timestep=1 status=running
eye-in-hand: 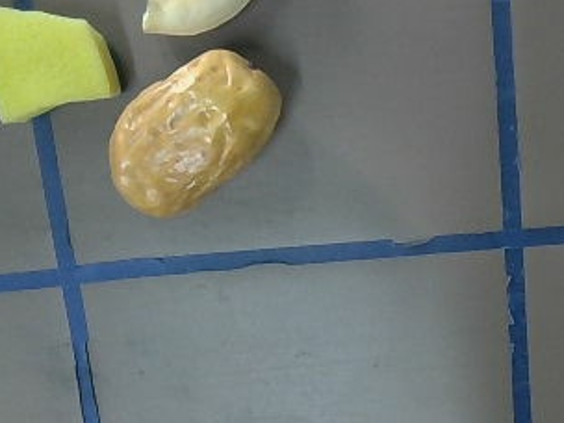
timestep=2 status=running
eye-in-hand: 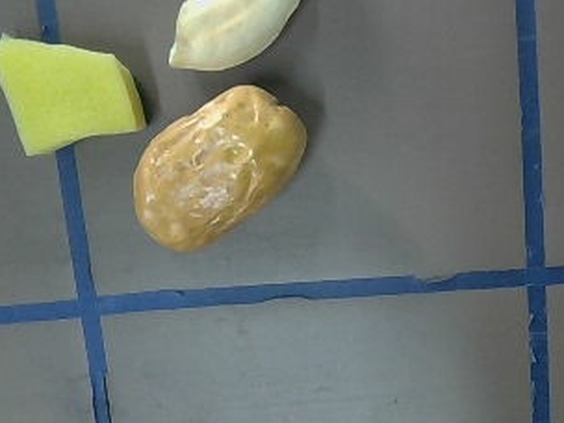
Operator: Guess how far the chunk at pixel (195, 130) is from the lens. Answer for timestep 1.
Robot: 15.7 inches.
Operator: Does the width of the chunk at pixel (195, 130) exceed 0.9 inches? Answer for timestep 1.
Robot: Yes.
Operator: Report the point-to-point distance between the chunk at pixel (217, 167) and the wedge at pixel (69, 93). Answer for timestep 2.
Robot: 3.4 inches.
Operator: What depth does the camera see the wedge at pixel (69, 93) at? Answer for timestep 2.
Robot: 16.3 inches.
